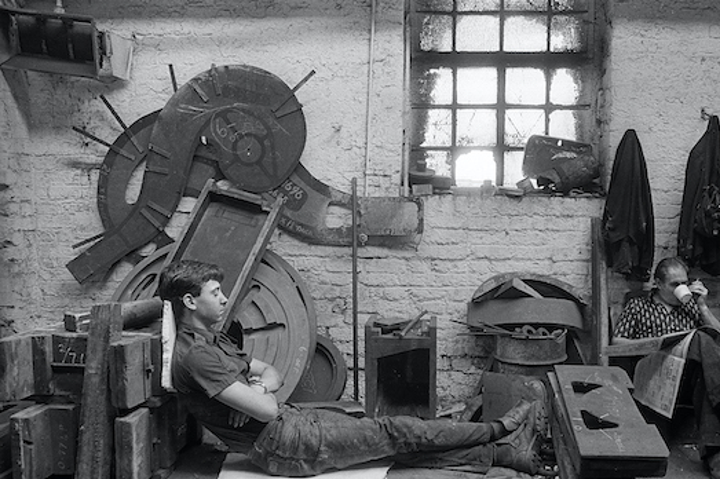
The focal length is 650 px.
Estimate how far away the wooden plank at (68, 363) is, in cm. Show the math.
Edges: (75, 332), (73, 401)
Physical size ≈ 32.7 cm
Size in pixels = sqrt((75 - 73)^2 + (401 - 332)^2) = 69 px
Distance = focal length * physical size / size in pixels = 650 * 32.7 / 69 = 308.0 cm
